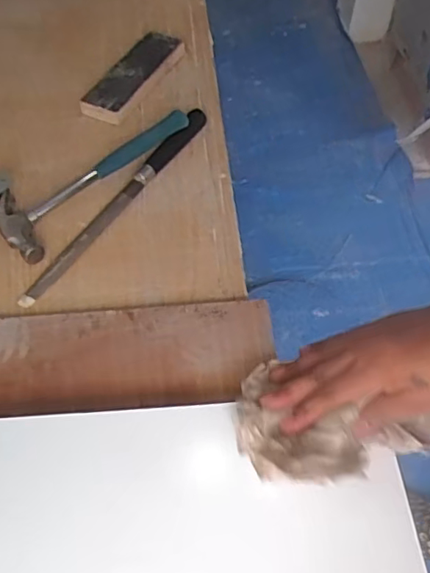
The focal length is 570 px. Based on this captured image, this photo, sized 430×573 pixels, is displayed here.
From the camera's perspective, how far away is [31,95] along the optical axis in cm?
76.8

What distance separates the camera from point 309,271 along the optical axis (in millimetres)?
1361

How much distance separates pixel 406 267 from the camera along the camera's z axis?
139.5cm

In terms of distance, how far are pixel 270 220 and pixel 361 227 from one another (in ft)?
0.733

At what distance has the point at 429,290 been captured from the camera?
132.5 cm

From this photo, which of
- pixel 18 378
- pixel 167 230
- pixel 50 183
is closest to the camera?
pixel 18 378

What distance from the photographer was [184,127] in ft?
2.265

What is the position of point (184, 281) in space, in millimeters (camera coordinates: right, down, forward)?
(-32, -4, 589)

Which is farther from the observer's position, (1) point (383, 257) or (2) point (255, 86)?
(2) point (255, 86)

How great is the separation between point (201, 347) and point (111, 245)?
0.161m

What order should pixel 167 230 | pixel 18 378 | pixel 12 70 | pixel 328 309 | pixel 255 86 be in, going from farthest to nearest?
pixel 255 86
pixel 328 309
pixel 12 70
pixel 167 230
pixel 18 378

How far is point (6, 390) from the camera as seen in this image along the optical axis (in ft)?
1.644

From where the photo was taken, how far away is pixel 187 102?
0.772m

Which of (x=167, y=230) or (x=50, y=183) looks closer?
(x=167, y=230)

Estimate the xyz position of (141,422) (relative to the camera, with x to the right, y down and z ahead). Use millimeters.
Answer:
(-61, 113, 461)

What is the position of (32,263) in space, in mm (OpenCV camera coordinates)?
(-194, -24, 598)

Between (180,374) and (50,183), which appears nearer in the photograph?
(180,374)

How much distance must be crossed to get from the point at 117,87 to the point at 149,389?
16.75 inches

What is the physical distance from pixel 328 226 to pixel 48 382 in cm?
106.2

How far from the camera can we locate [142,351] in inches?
20.74

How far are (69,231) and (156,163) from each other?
13.2 centimetres

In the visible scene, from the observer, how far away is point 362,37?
183.6cm

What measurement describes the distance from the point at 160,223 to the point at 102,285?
0.101 metres
